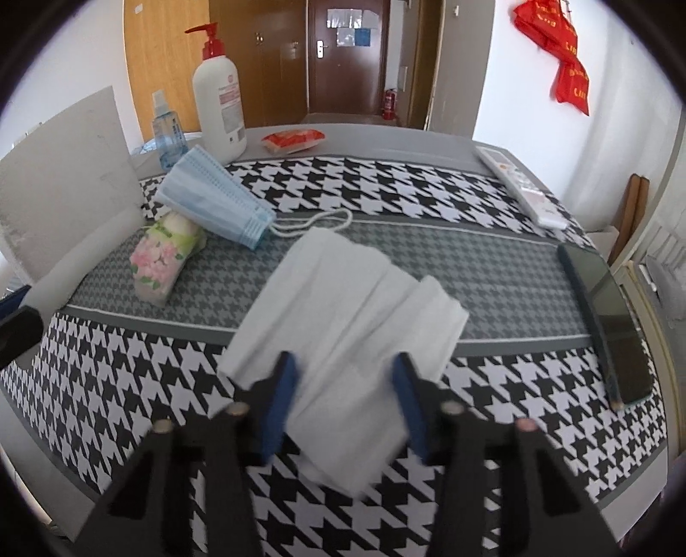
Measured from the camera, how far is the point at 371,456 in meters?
0.099

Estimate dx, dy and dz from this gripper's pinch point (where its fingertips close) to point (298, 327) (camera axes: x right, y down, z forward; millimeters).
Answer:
(-25, -17, 7)

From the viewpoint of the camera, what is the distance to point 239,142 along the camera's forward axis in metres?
0.284

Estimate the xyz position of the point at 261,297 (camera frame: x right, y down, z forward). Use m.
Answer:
(-0.047, 0.003, 0.146)

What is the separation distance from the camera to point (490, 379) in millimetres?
123

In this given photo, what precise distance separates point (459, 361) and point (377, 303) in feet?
0.184

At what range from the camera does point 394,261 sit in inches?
6.92

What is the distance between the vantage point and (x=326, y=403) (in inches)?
4.43

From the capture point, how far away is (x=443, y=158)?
304 millimetres

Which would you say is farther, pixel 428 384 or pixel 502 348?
pixel 502 348

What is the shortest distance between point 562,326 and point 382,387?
0.146m

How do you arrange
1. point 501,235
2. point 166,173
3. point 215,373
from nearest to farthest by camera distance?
1. point 215,373
2. point 501,235
3. point 166,173

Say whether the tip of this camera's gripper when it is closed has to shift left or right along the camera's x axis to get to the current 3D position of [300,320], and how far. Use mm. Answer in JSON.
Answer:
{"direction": "left", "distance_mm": 24}

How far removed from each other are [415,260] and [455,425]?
128 millimetres

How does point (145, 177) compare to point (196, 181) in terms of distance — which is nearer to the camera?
point (196, 181)

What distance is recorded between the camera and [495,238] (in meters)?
0.198

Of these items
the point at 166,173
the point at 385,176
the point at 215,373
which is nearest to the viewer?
the point at 215,373

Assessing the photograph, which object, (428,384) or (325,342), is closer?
(428,384)

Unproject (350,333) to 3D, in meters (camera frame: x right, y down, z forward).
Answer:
(0.004, 0.021, 0.131)

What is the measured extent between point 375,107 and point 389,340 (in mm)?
3837

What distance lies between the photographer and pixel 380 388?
0.116 meters

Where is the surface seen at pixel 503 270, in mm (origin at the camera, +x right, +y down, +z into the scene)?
(123, -16, 174)

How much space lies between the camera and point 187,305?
0.150 metres

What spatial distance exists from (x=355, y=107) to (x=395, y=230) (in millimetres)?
3732

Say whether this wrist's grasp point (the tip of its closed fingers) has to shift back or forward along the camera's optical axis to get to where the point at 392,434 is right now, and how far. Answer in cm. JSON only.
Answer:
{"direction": "back", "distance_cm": 2.5}

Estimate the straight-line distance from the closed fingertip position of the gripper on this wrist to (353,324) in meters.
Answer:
0.021

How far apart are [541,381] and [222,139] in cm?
38.5
